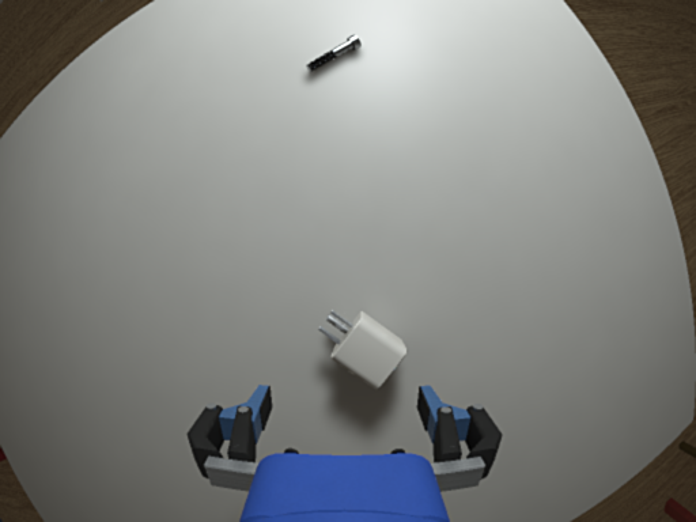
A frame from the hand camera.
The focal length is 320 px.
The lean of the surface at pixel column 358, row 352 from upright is 90 deg.
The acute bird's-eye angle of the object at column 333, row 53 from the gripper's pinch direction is 36 deg.
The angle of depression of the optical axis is 87 deg.
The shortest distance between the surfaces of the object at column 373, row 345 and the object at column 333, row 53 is 0.177 m.
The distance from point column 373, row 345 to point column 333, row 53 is 0.212 m.
